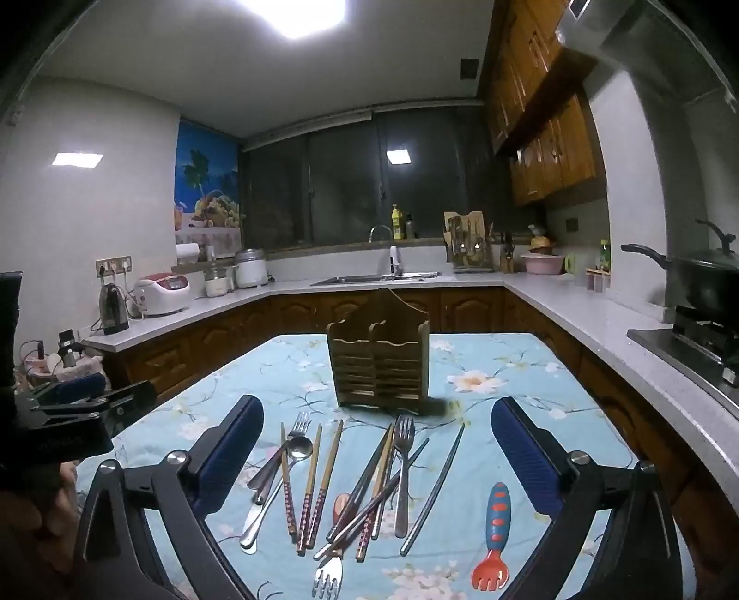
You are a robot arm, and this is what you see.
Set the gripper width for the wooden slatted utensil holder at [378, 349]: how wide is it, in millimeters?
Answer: Approximately 152 mm
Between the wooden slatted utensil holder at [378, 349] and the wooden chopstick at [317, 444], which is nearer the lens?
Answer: The wooden chopstick
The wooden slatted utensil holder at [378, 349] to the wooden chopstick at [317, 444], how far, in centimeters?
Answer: Approximately 16.2 cm
